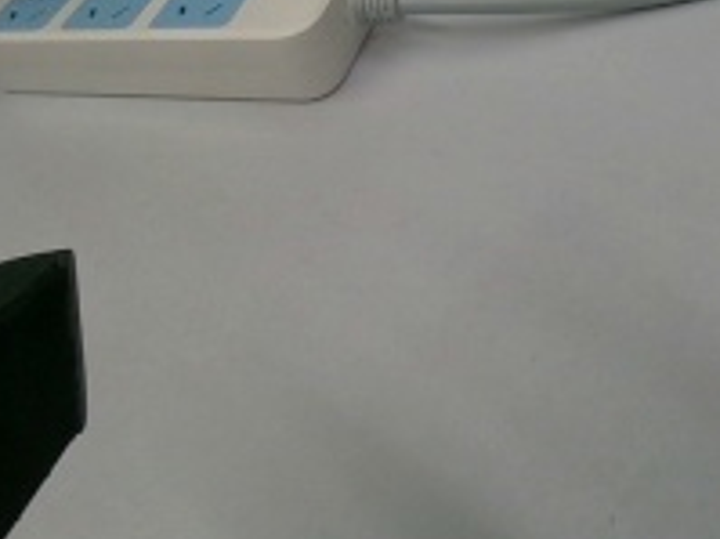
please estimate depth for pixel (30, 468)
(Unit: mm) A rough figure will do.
approx. 86mm
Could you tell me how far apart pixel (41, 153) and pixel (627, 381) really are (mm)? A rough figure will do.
approx. 221mm
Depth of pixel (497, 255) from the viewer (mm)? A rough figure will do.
approx. 205mm
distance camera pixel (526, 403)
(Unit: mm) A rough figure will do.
approx. 179mm
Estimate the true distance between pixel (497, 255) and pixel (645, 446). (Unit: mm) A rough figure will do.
approx. 61mm
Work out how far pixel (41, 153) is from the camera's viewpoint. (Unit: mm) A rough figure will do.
approx. 289mm
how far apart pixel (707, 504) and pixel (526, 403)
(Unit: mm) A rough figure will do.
approx. 42mm
